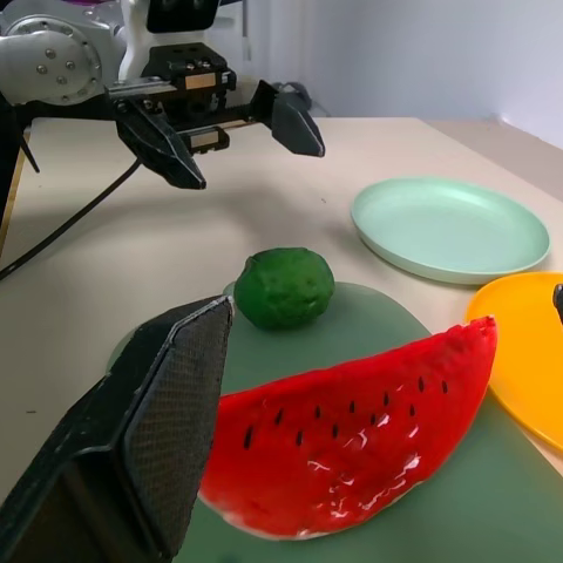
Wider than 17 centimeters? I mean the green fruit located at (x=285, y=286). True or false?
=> False
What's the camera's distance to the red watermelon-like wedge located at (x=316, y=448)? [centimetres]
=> 19.1
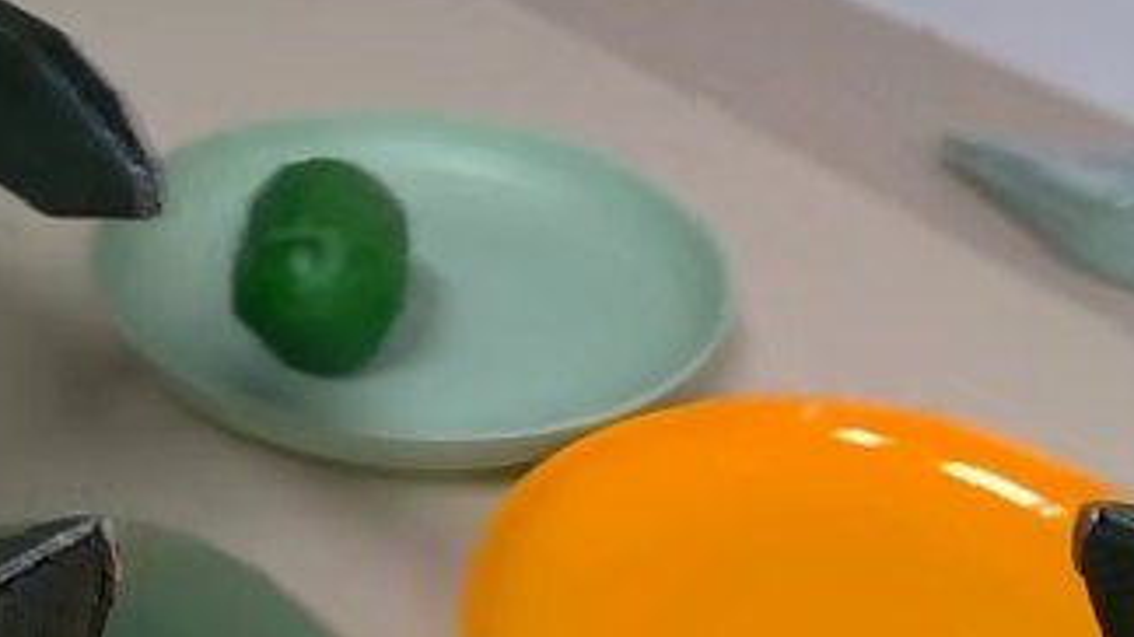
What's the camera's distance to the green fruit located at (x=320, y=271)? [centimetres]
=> 40.0
